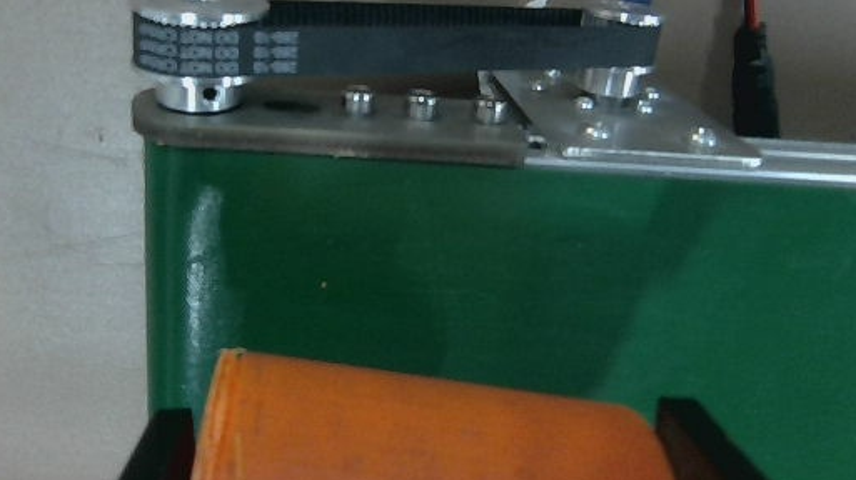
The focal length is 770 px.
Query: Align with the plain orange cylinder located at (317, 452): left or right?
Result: left
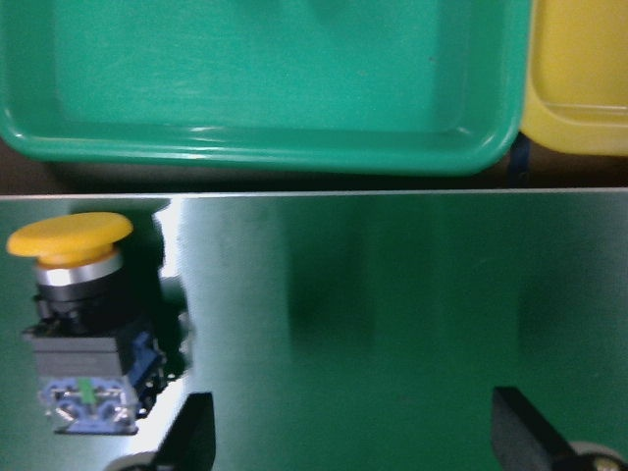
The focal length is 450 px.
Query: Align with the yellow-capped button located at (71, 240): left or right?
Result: left
